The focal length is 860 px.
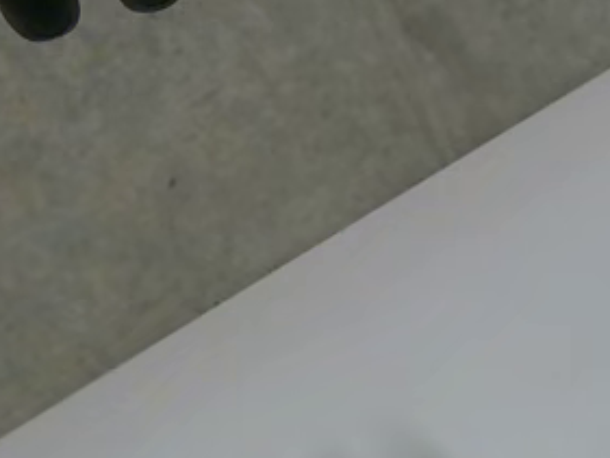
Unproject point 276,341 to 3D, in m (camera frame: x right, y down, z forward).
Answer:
(-0.017, 0.074, 0.557)

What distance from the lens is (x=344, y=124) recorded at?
693mm

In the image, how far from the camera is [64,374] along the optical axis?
67.1 centimetres

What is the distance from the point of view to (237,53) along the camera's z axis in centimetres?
66.5

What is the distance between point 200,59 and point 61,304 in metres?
0.212

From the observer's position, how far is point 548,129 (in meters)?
0.675

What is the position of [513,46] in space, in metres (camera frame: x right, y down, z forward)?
(0.177, -0.155, 0.716)

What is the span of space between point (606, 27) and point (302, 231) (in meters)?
0.324

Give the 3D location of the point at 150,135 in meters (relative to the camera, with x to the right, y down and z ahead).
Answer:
(-0.113, -0.069, 0.660)

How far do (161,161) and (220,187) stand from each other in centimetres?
4.8

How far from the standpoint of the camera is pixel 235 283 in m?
0.689

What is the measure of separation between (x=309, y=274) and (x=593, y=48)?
1.079ft

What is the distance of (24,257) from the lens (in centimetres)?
65.3

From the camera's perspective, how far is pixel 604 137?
0.594m

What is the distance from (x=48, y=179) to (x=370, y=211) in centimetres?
24.7

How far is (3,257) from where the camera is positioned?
651mm

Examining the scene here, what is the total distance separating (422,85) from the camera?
2.305 feet

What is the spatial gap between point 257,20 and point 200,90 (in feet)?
0.224
